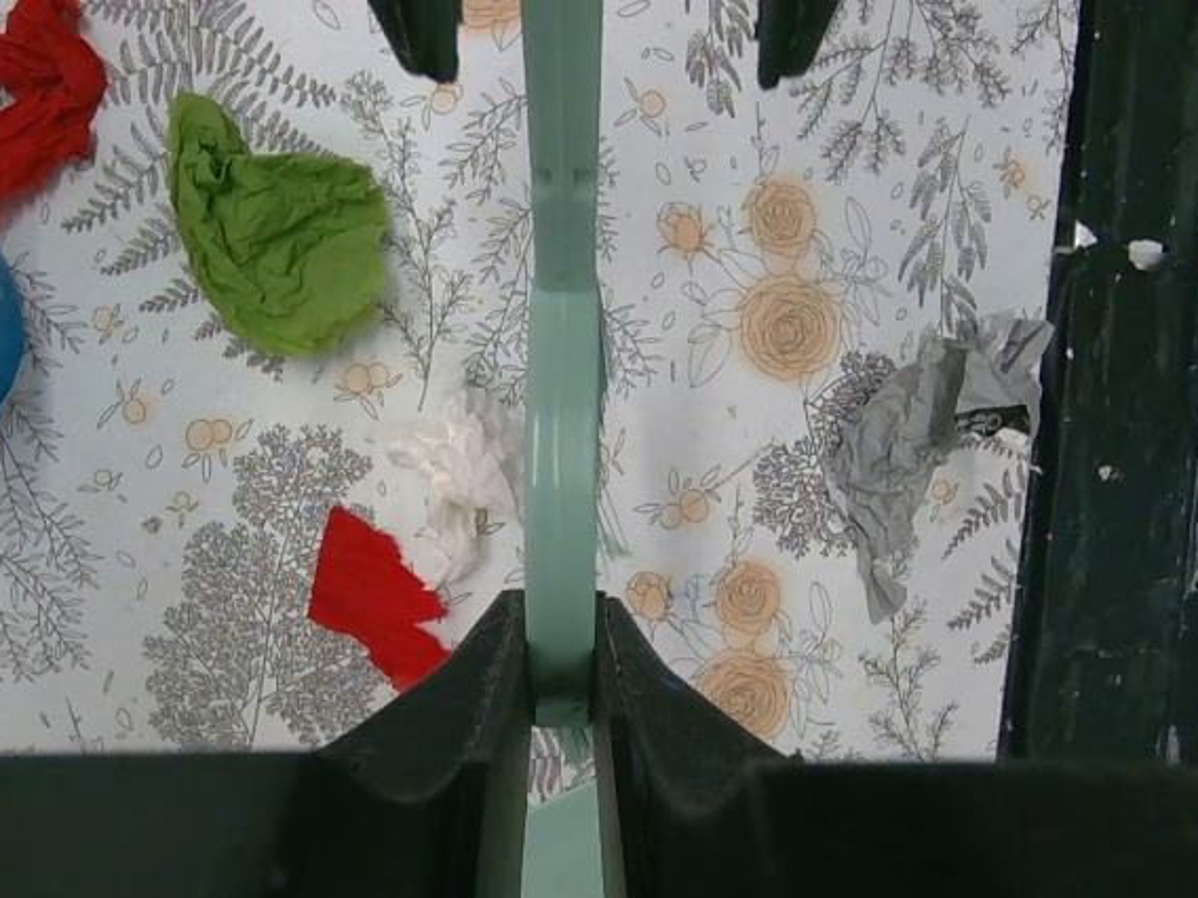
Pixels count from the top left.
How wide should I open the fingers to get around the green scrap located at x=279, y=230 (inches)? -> 3.0 inches.
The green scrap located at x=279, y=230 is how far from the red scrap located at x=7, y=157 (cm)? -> 9.1 centimeters.
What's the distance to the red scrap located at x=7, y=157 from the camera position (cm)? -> 27.3 centimeters.
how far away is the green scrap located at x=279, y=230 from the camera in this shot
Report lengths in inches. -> 11.2 inches.
